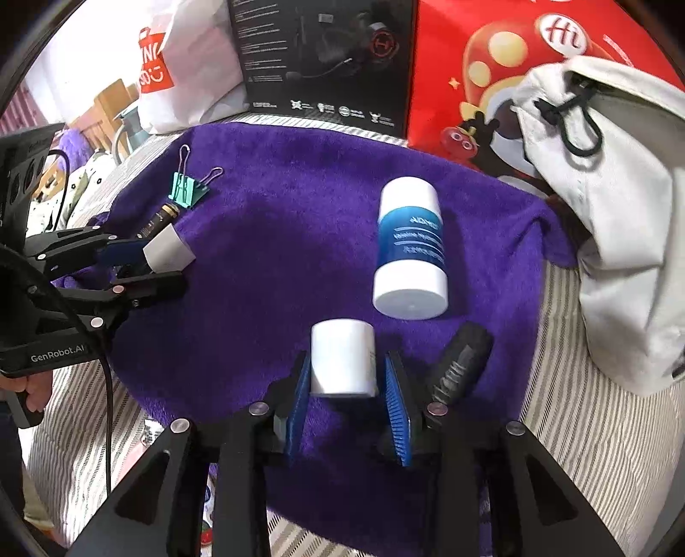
Prompt: What gripper opening do I need for the white cylinder at column 343, row 347, in centimetres? Number only.
Response: 2.7

